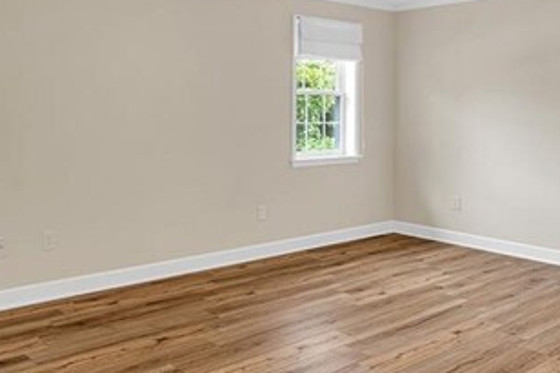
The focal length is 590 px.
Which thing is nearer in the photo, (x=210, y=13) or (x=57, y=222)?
(x=57, y=222)

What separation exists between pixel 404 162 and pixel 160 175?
10.3 feet

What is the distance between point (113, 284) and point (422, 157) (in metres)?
3.70

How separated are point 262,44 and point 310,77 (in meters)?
0.82

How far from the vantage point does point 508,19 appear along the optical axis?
594cm

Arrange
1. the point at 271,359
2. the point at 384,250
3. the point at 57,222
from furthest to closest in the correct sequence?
the point at 384,250, the point at 57,222, the point at 271,359

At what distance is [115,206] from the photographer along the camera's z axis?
442 centimetres

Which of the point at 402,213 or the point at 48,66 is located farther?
the point at 402,213

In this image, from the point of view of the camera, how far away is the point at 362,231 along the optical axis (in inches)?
260

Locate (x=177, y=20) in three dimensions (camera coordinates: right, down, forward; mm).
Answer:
(-835, -1351, 4672)

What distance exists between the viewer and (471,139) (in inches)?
249

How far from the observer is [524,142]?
5.98m

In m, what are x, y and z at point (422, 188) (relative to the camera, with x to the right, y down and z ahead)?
(1.46, -0.01, 6.74)

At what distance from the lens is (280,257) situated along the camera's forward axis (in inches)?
222

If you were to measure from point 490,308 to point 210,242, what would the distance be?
2117mm

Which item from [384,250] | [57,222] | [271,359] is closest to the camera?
[271,359]

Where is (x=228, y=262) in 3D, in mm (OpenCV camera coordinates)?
(-473, 655, 5257)

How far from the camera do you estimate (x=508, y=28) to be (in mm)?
5952

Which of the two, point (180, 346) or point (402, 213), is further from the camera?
point (402, 213)

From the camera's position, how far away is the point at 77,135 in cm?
413

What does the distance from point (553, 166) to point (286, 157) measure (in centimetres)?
233

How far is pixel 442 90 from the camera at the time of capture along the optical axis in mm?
6461

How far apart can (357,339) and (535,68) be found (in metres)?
3.39
